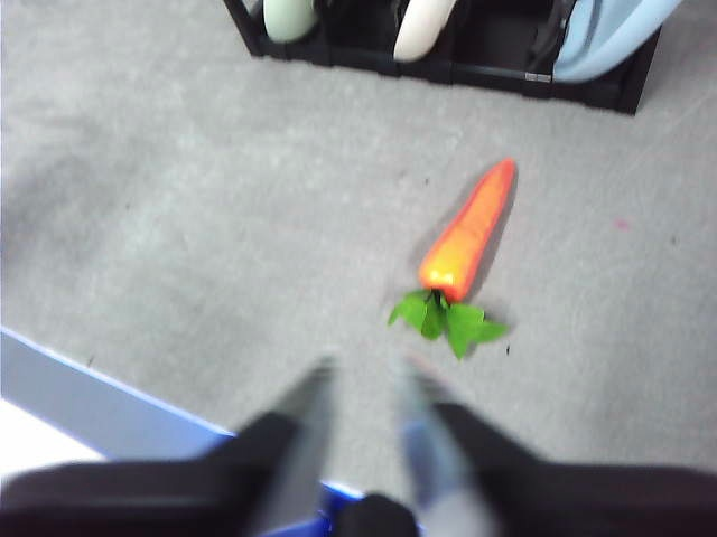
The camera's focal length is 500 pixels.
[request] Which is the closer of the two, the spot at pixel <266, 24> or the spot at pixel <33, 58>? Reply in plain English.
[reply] Going with the spot at pixel <266, 24>.
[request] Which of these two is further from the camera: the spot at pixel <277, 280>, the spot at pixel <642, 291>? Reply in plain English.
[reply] the spot at pixel <277, 280>
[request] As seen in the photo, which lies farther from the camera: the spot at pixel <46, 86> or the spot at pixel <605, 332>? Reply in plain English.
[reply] The spot at pixel <46, 86>, it's more distant.
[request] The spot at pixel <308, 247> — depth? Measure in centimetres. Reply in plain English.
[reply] About 43.9 centimeters from the camera.
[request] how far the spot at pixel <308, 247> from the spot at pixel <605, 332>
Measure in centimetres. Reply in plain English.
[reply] Just about 24.2 centimeters.
